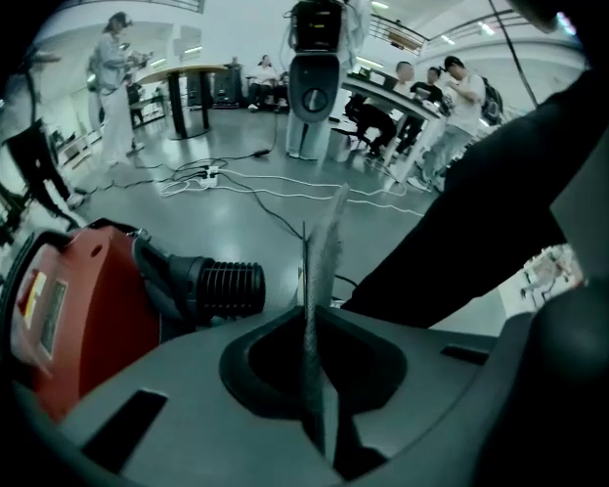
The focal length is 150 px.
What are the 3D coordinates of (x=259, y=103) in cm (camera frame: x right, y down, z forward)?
(-98.5, -301.0, 233.7)

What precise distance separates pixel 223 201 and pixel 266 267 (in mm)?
436

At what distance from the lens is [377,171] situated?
1.35 meters

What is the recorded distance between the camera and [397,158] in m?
1.87

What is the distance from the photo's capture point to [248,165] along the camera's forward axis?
36.83 inches

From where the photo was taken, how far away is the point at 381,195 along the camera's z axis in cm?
105.1

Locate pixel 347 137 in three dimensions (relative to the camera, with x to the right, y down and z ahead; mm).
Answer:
(363, -896, 1047)

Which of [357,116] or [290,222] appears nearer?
[290,222]

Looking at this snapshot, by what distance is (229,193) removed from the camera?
737mm

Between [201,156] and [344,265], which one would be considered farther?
[201,156]

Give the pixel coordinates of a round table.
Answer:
(184, 74)

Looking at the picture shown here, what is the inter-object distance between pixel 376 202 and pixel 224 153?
1267 mm

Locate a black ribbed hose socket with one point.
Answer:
[223,289]

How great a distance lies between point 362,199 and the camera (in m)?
0.94

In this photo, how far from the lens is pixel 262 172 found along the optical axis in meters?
0.91

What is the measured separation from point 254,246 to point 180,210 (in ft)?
1.50

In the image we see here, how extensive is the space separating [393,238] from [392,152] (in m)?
1.65

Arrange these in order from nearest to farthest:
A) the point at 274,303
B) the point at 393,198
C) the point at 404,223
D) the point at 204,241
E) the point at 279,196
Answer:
the point at 274,303 < the point at 204,241 < the point at 279,196 < the point at 404,223 < the point at 393,198

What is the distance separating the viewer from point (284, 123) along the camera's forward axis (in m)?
1.85
